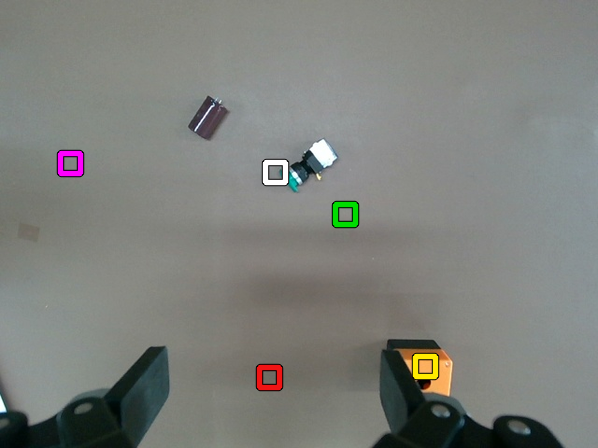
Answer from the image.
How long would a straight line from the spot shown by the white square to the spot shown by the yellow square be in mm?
It's about 345 mm.

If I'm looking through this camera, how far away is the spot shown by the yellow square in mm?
502 mm, roughly.

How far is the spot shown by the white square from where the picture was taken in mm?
517 mm.

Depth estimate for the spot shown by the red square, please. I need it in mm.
567 mm.

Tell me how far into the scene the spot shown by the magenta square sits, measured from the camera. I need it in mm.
Depth: 512 mm.

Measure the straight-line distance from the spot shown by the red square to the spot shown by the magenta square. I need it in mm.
It's about 435 mm.

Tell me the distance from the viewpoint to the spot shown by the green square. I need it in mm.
Somewhere near 528 mm.

